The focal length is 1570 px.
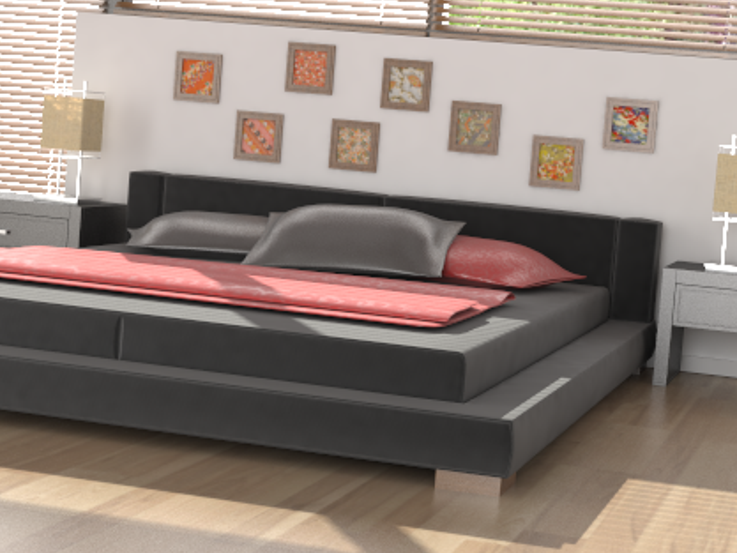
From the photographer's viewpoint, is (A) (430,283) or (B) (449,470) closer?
(B) (449,470)

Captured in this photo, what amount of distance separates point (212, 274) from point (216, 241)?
99 centimetres

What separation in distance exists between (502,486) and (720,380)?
7.48 ft

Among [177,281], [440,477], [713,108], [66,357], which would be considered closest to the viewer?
[440,477]

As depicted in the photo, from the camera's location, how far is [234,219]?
5820mm

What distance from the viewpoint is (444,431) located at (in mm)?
3693

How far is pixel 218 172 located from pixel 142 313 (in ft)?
8.00

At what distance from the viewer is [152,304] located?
14.1ft

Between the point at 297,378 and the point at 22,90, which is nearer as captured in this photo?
the point at 297,378

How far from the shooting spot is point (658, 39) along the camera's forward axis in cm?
617

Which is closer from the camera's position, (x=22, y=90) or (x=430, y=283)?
(x=430, y=283)

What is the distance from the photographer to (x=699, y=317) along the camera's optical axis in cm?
548

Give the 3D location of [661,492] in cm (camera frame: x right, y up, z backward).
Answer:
(73, -53, -385)

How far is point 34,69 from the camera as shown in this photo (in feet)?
23.1

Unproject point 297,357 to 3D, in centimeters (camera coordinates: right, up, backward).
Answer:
(-17, -20, -396)

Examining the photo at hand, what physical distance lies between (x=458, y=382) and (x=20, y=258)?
154cm

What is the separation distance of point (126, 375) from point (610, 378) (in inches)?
65.9

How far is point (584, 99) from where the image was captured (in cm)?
599

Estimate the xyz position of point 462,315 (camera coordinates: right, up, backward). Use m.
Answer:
(0.26, -0.11, -4.39)

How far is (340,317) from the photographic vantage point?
13.9ft

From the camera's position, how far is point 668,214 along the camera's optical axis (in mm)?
5920

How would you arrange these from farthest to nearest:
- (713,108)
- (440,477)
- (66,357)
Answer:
1. (713,108)
2. (66,357)
3. (440,477)

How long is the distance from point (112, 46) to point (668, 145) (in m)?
2.36
